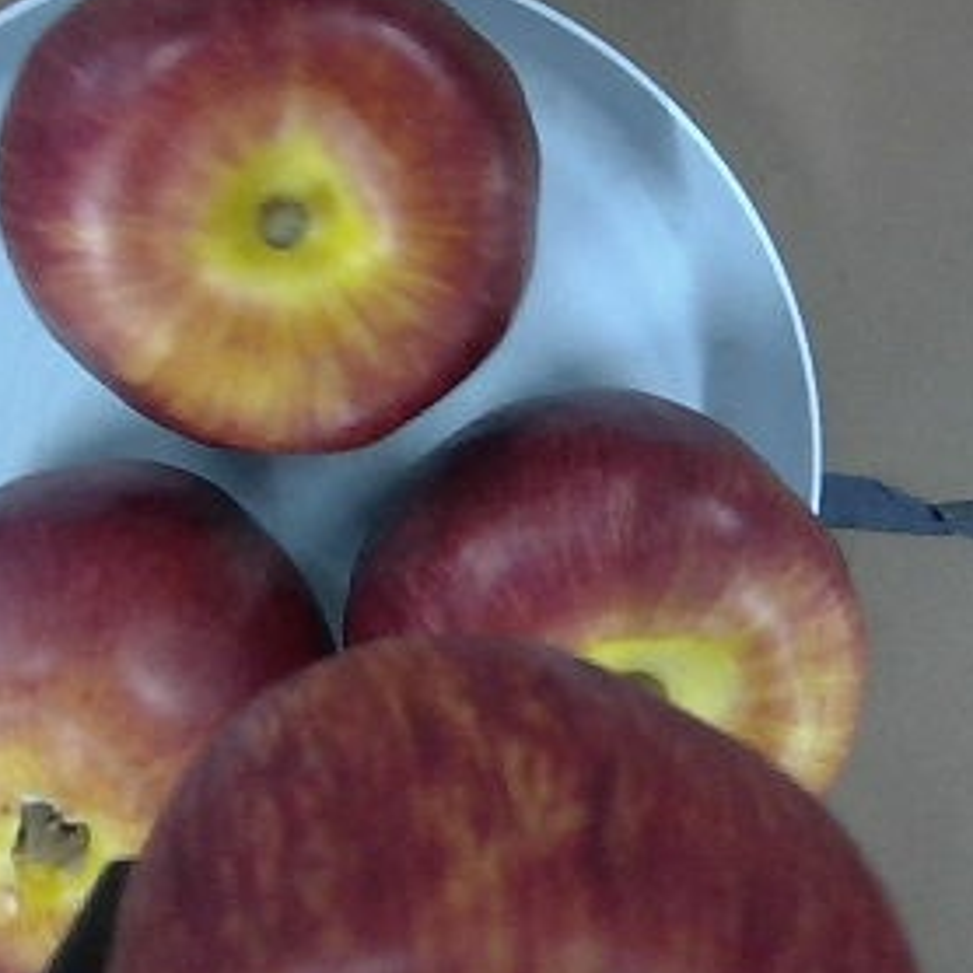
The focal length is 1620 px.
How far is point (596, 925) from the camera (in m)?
0.108
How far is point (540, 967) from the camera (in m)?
0.106
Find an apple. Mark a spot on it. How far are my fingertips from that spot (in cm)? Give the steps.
Where the fingertips would meet: at (452, 940), depth ≈ 16.0 cm
Apple: at (271, 159), depth ≈ 21.7 cm
Forward = object depth - fingertip depth = 21.7 - 16.0 = 5.7 cm
Right of the fingertips ≈ -2.0 cm
Down from the fingertips ≈ -8.3 cm
Total distance = √(forward² + right² + down²) = √(5.7² + (-2.0)² + (-8.3)²) = 10.3 cm
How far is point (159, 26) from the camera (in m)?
0.216
